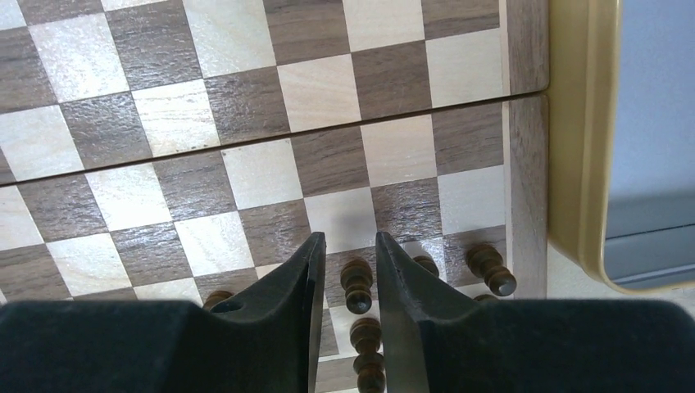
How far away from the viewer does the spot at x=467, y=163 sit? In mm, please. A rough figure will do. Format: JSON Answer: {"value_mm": 160}
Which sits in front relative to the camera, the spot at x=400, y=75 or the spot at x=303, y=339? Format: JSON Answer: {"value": "spot at x=303, y=339"}
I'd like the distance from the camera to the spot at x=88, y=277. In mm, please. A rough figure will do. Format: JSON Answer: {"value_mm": 170}
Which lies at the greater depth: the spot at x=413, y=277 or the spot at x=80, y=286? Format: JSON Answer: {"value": "spot at x=80, y=286"}
